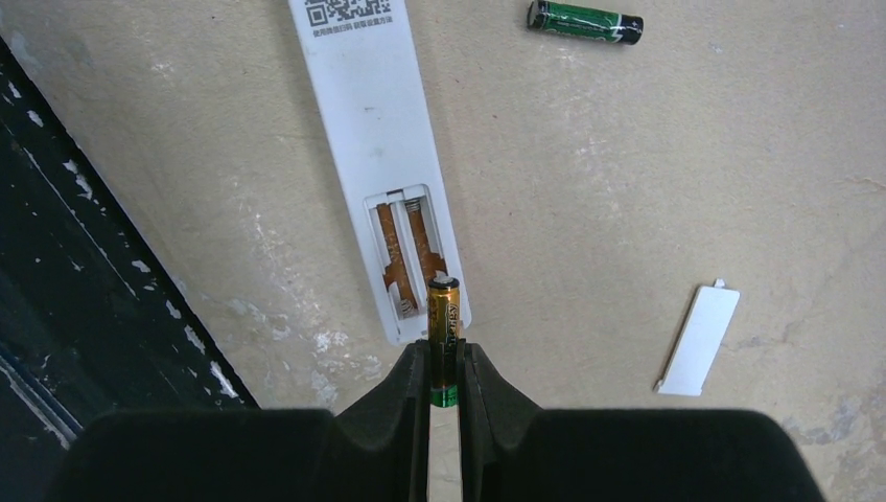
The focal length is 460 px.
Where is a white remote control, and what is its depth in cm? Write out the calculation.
Pixel: (360, 98)
Edges: (339, 174), (435, 146)
Size in the image = sqrt((435 - 339)^2 + (174 - 146)^2) = 100 px
Real size ≈ 3.4 cm
Distance from the camera = focal length * real size / size in the image = 460 * 3.4 / 100 = 15.6 cm
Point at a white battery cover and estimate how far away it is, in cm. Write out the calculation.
Pixel: (699, 341)
Edges: (675, 395), (724, 280)
Size in the image = sqrt((724 - 675)^2 + (395 - 280)^2) = 125 px
Real size ≈ 6.5 cm
Distance from the camera = focal length * real size / size in the image = 460 * 6.5 / 125 = 23.9 cm
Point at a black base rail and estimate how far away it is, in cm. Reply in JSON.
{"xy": [94, 272], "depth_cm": 16.8}
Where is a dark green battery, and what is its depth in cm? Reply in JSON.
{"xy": [585, 20], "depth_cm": 16.4}
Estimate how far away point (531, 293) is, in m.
0.206
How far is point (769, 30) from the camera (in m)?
0.186
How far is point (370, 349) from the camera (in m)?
0.201
